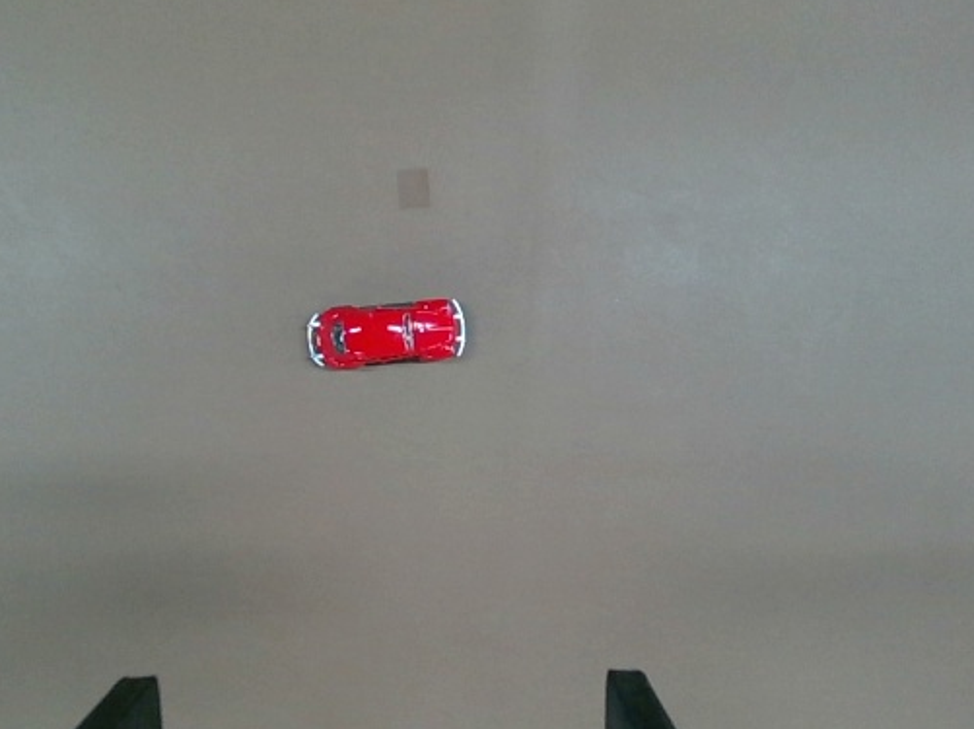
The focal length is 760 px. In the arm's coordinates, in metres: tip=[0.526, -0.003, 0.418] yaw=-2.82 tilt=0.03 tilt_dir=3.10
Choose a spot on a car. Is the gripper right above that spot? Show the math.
Car: pixel (415, 331)
Where the gripper would land: (406, 429)
Gap right in the image ≈ 0.008 m
Gap up in the image ≈ 0.075 m
Image right, in the arm's axes = (cos(yaw), sin(yaw)) = (cos(-2.82), sin(-2.82)) = (-0.949, -0.316)
Image up, in the arm's axes = (-sin(yaw), cos(yaw)) = (0.316, -0.949)
Move = gap right × image right + gap up × image up = 0.008 × (-0.949, -0.316) + 0.075 × (0.316, -0.949) = (0.016, -0.074) m
Target = tip + move = (0.526, -0.003) + (0.016, -0.074) = (0.542, -0.077) m
Distance to move = √(0.016² + (-0.074)²) = 0.076 m
Lined up (within 0.02 m)? 0.076 ≥ 0.02, so no
